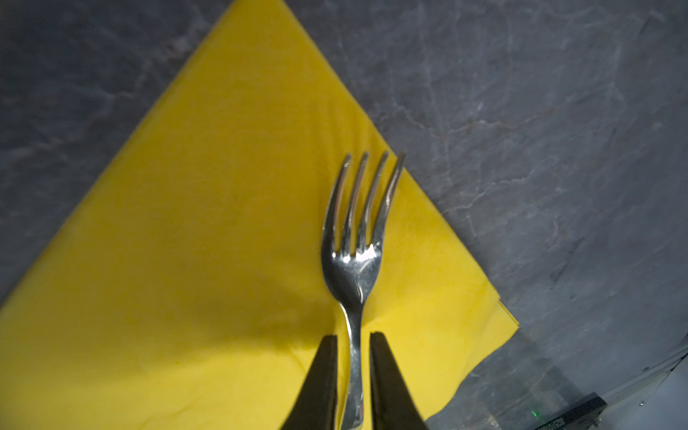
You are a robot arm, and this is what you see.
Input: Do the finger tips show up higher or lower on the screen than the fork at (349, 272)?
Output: lower
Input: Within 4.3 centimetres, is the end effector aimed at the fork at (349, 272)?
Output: yep
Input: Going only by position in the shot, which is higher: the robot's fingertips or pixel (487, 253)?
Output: pixel (487, 253)
